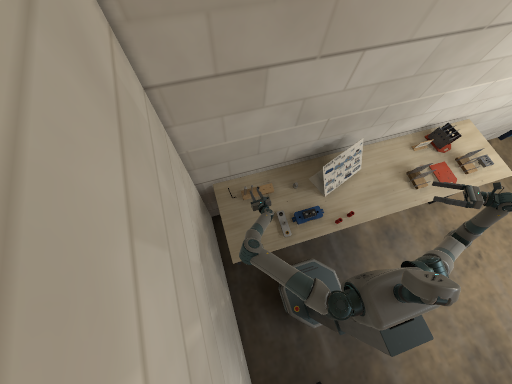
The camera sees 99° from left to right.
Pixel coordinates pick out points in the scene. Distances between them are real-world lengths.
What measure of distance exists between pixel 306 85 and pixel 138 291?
1.07 m

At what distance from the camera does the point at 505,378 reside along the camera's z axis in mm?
2051

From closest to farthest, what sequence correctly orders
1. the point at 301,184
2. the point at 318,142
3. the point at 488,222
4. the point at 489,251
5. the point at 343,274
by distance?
the point at 488,222 < the point at 318,142 < the point at 301,184 < the point at 343,274 < the point at 489,251

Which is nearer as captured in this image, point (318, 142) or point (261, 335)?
point (318, 142)

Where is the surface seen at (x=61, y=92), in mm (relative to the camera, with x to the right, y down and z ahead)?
(-276, -141, 310)

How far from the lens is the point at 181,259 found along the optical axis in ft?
2.34

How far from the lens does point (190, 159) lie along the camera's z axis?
133.7 centimetres

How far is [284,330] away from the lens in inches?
83.14

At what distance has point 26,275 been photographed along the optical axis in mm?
190

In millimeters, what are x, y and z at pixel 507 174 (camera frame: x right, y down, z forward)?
(2161, -150, 1879)

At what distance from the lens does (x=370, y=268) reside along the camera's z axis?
2.37m

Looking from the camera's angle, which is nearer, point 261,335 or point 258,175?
point 258,175

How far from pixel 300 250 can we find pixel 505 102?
2371mm

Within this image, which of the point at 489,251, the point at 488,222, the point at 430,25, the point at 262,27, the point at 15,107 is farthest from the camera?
the point at 489,251

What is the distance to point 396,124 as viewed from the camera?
1756 mm

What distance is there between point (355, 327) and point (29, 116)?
1.39m

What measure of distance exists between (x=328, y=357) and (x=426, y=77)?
2375 mm

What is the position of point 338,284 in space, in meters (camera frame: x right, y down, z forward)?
(0.772, 0.866, 2.047)

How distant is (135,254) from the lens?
40.2 cm

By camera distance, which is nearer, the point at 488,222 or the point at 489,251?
the point at 488,222

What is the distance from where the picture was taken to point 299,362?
6.634 ft

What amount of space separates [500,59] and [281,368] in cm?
283.0

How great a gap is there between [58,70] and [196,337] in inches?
27.48
